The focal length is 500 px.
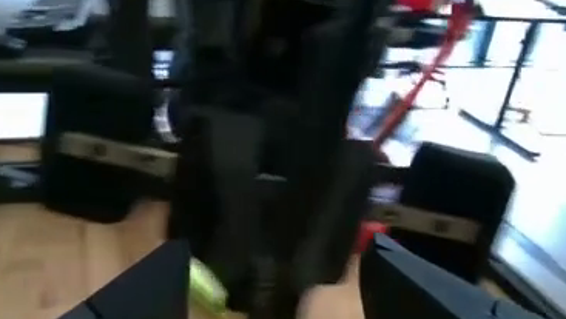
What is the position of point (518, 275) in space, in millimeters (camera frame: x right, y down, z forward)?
(243, 120, 542)

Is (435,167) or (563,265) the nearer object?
(435,167)

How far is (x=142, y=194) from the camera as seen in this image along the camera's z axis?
8.50 inches

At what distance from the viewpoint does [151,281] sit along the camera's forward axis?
0.079 meters

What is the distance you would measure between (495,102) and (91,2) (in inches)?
123.99

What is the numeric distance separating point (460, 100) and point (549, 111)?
1.982ft

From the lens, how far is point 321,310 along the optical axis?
1.555ft

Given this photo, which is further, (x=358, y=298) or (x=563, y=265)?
(x=563, y=265)

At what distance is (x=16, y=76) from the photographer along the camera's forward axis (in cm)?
81.3

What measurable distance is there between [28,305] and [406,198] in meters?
0.363

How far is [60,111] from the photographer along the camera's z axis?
197 mm

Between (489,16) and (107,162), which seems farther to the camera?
(489,16)

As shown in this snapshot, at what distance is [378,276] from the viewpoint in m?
0.096

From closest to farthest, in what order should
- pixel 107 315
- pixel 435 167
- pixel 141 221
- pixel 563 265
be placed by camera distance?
1. pixel 107 315
2. pixel 435 167
3. pixel 141 221
4. pixel 563 265

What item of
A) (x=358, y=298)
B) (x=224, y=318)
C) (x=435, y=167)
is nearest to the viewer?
(x=435, y=167)

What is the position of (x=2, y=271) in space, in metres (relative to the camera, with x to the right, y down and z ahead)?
(-0.271, 0.108, 0.457)

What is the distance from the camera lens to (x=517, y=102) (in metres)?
3.688

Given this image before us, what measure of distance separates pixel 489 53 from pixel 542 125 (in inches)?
35.22

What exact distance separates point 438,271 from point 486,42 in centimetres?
430.3

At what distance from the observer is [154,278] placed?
8.0 cm

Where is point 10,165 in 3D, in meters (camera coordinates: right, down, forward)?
(-0.326, 0.007, 0.570)

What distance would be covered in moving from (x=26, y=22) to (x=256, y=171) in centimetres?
89.2

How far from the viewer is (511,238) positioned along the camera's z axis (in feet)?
7.229
